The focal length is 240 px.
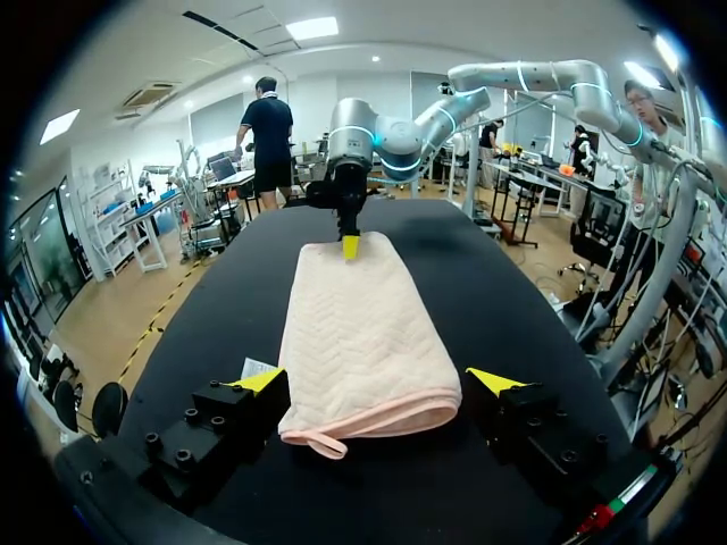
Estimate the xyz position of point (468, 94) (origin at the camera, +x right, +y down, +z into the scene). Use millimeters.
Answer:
(216, -423, 391)

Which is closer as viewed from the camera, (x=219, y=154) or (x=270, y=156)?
(x=270, y=156)

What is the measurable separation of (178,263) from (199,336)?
258.1 centimetres

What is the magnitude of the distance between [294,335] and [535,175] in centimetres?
385.7

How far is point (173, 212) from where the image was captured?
2551mm

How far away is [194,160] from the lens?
7.041 ft

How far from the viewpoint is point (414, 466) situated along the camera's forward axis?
16.9 cm

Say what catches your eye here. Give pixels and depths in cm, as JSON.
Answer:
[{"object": "towel", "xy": [365, 329], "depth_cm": 27.2}]

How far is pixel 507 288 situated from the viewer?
378 millimetres

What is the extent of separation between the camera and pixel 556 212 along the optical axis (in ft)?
9.174

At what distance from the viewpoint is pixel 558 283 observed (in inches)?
61.13

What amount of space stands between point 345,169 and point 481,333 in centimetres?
35.9

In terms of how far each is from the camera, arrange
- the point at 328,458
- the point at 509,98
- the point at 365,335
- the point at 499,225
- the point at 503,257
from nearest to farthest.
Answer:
the point at 328,458, the point at 365,335, the point at 503,257, the point at 499,225, the point at 509,98

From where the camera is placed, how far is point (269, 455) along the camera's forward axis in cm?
17.3

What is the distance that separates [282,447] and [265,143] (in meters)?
2.044

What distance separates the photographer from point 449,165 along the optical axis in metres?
2.941

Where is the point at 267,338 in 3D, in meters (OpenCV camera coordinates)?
(-0.144, 0.079, 0.301)

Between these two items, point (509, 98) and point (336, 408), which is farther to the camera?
point (509, 98)
